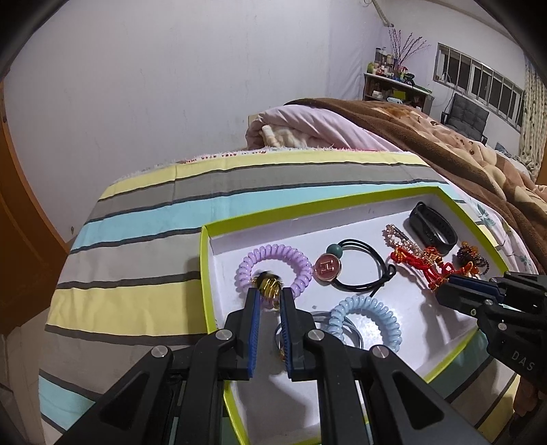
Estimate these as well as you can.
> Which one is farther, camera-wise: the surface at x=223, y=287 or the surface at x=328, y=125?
surface at x=328, y=125
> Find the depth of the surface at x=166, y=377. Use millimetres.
51
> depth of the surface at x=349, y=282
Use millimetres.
151
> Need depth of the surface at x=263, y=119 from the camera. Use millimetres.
549
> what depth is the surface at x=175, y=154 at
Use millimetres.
1013
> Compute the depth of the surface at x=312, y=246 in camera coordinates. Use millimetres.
175
